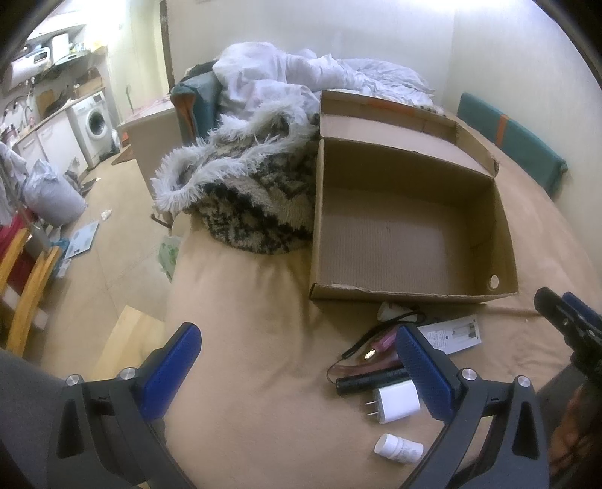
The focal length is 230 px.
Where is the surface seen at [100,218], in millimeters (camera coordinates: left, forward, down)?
(1290, 1084, -241)

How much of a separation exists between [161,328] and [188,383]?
465 mm

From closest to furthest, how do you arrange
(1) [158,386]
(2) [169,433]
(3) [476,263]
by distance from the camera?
1. (1) [158,386]
2. (2) [169,433]
3. (3) [476,263]

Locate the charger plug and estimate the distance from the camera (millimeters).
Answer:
[395,404], 185 millimeters

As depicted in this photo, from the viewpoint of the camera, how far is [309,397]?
21.1 centimetres

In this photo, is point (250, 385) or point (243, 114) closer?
point (250, 385)

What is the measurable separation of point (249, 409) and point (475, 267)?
0.38m

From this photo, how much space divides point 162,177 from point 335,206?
0.30m

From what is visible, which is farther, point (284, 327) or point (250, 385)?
point (284, 327)

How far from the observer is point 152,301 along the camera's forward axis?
2.535 ft

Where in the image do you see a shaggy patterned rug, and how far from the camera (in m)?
(245,187), 0.308 m

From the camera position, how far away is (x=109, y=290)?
0.78m

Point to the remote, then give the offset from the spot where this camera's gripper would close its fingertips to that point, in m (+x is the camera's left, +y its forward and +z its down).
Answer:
(451, 332), offset (-0.195, 0.108, 0.063)

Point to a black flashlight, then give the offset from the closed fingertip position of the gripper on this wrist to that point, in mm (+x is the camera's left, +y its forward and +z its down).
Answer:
(371, 380), offset (-74, 76, 93)

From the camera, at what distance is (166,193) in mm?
338

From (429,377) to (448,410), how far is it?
18 mm

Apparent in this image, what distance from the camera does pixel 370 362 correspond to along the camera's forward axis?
23.5cm

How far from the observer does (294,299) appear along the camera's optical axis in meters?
0.29

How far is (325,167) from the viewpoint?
308 millimetres

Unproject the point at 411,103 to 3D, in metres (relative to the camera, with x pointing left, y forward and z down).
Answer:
(-0.567, 0.891, -0.774)

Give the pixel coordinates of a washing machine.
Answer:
[94,120]

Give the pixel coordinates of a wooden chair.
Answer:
(32,298)

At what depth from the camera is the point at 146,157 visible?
715mm
